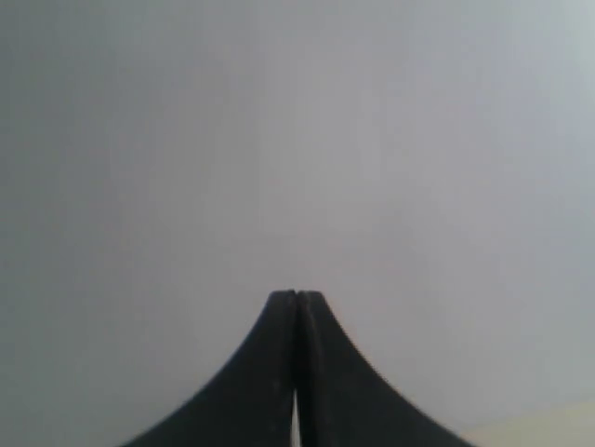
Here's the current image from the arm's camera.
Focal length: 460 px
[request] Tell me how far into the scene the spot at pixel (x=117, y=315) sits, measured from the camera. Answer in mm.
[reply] 619 millimetres
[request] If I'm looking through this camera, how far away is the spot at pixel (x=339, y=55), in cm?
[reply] 66.3 centimetres
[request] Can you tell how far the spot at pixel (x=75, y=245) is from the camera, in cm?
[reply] 59.1 centimetres
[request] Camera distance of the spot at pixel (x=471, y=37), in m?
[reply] 0.720 metres
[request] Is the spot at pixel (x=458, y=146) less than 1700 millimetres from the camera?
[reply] Yes
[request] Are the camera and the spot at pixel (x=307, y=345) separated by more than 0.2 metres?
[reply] No
